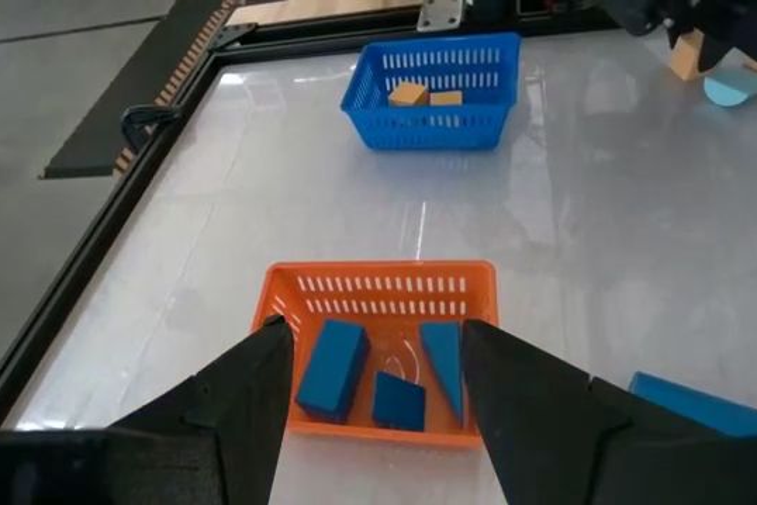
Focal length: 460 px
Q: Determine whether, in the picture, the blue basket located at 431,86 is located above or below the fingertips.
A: Above.
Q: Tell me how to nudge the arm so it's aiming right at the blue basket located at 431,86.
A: Right by 8.8 cm and up by 6.1 cm.
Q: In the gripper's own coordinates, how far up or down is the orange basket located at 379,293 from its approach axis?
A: Down by 7.9 cm.
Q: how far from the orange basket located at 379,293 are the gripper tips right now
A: 21.6 cm.
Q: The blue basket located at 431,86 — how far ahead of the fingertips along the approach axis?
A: 42.0 cm.
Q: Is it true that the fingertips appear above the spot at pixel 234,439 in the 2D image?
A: Yes.
